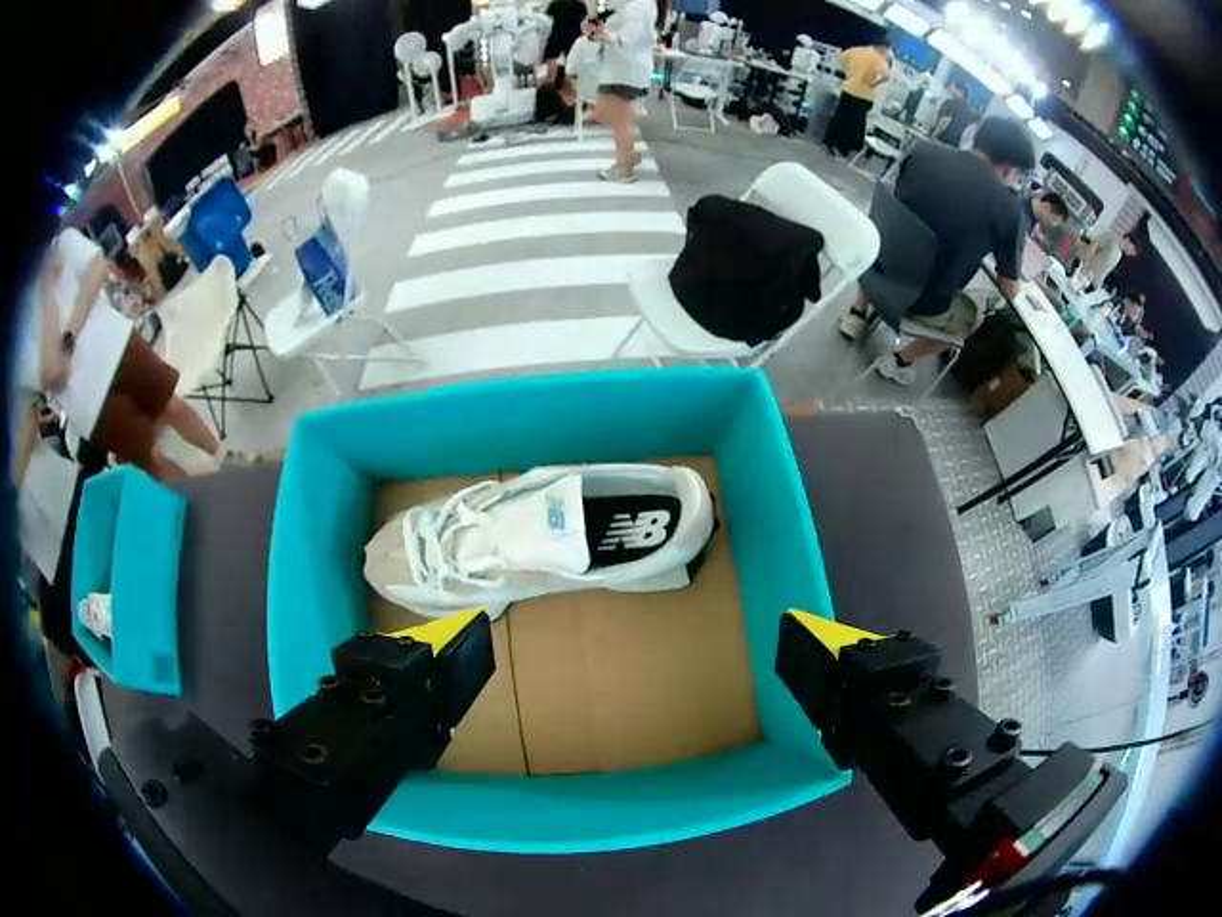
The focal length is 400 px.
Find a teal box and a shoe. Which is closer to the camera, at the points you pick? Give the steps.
Teal box: at (485, 428), depth ≈ 29.9 cm
Shoe: at (489, 545), depth ≈ 25.4 cm
Compare the depths: 25.4 < 29.9
Closer to the camera: shoe
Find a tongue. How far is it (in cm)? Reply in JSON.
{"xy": [537, 533], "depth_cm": 24.5}
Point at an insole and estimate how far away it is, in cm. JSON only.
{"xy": [625, 526], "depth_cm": 31.8}
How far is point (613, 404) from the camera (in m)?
0.30
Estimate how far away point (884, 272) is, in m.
0.94
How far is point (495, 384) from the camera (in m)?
0.26
